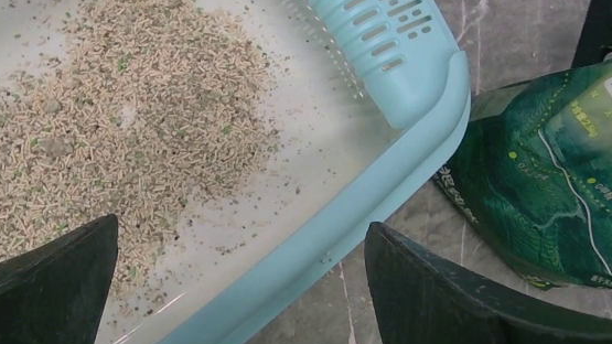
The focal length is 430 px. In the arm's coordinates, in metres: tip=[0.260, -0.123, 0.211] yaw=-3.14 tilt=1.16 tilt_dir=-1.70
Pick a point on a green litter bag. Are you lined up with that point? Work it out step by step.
Green litter bag: pixel (527, 176)
Spot straight below the gripper: (177, 262)
Gap right in the picture ≈ 0.236 m
Gap up in the picture ≈ 0.063 m
Picture right, in the arm's axes = (cos(yaw), sin(yaw)) = (cos(-3.14), sin(-3.14)) = (-1.000, -0.002)
Picture up, in the arm's axes = (-sin(yaw), cos(yaw)) = (0.002, -1.000)
Move = gap right × picture right + gap up × picture up = 0.236 × (-1.000, -0.002) + 0.063 × (0.002, -1.000) = (-0.236, -0.063) m
Goal = tip + move = (0.260, -0.123) + (-0.236, -0.063) = (0.024, -0.186) m
Length of the move = √((-0.236)² + (-0.063)²) = 0.244 m
Lined up (within 0.02 m)? 0.244 ≥ 0.02, so no
